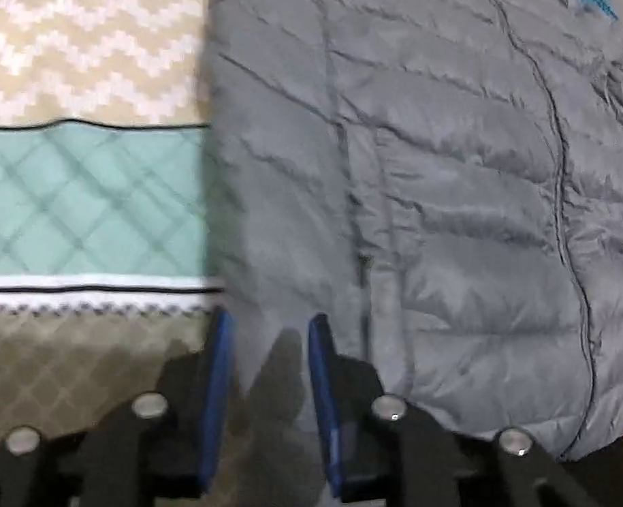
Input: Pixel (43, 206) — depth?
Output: Approx. 156 mm
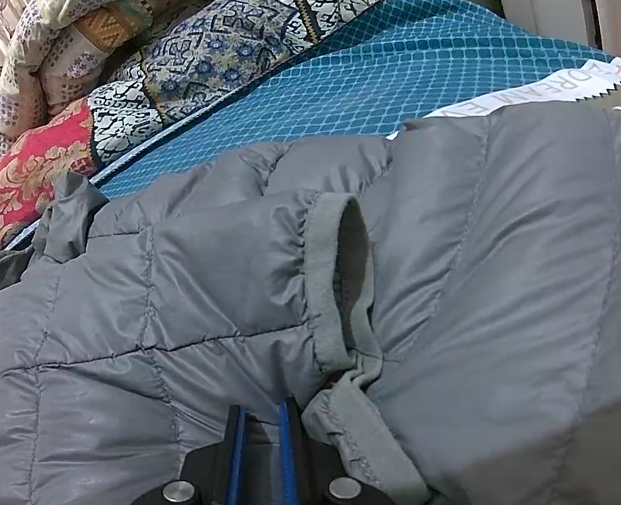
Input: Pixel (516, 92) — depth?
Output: Approx. 210 mm
